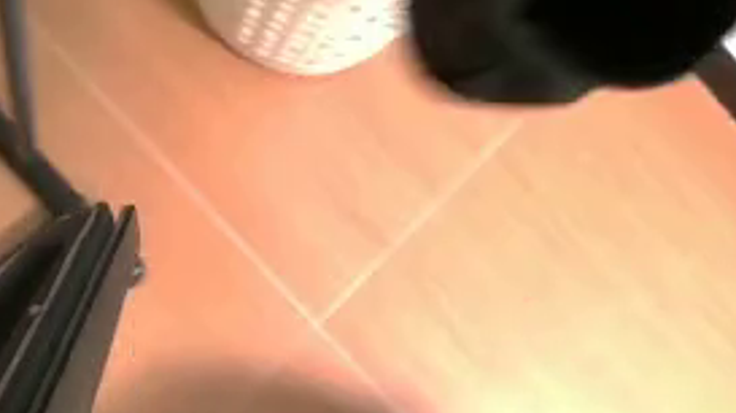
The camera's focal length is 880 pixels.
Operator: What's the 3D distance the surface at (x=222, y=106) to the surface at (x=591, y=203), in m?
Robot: 0.59m
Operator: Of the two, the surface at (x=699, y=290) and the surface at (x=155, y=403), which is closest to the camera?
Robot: The surface at (x=155, y=403)
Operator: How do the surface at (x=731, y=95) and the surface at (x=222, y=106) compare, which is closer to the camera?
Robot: The surface at (x=222, y=106)
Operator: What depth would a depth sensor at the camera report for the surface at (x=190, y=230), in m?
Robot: 1.17m
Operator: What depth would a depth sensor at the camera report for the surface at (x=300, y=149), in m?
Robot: 1.26m
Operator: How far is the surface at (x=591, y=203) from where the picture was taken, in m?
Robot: 1.39m
